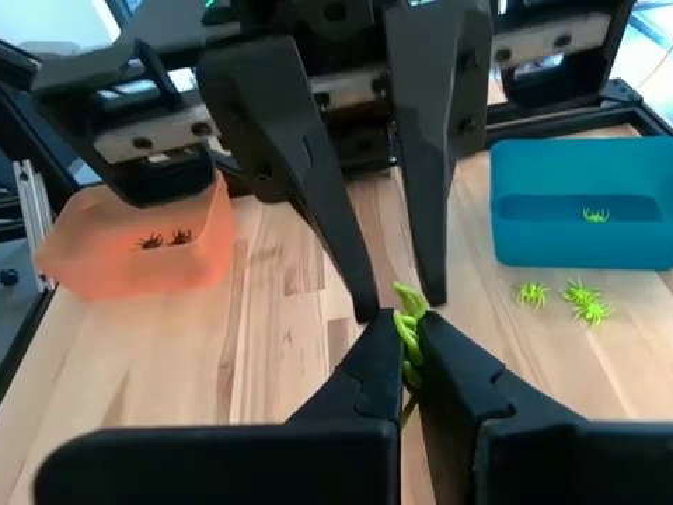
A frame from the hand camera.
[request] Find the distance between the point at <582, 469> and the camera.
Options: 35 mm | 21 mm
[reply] 35 mm
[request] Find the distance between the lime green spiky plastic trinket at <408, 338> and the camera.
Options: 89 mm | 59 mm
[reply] 89 mm
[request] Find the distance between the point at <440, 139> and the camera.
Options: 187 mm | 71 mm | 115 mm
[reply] 115 mm
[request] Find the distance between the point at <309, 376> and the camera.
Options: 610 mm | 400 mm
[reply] 400 mm
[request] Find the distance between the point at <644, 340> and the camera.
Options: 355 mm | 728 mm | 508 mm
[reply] 355 mm
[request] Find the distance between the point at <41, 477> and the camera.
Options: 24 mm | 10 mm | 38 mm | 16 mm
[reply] 38 mm
